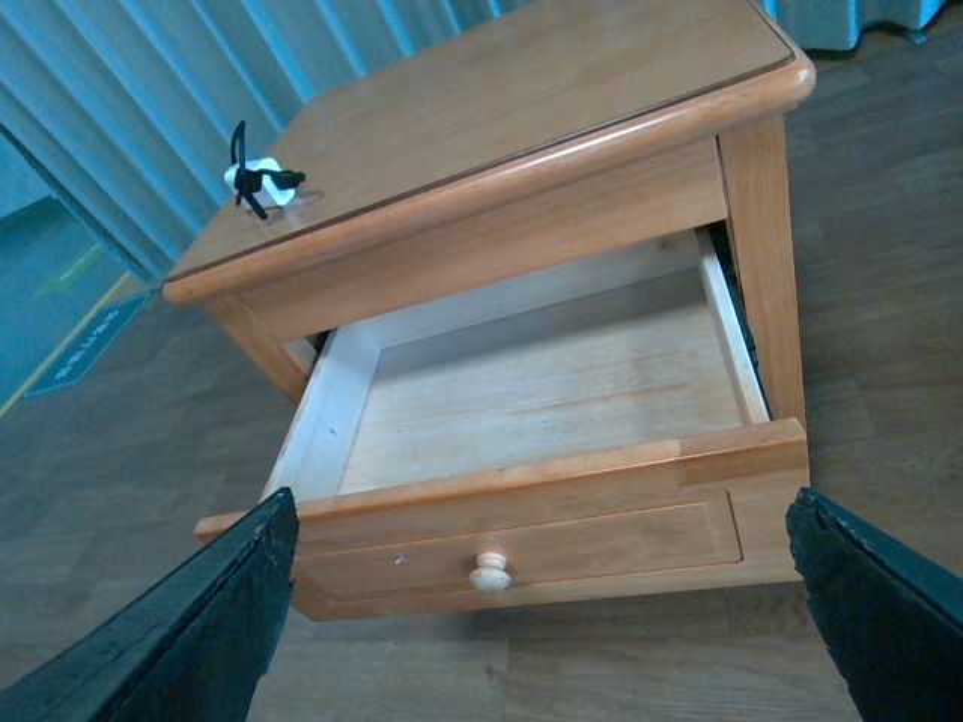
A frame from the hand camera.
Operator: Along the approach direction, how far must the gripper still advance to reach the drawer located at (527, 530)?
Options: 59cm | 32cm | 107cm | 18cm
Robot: 18cm
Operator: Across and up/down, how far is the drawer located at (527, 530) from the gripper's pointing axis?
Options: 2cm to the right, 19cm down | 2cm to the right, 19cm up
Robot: 2cm to the right, 19cm down
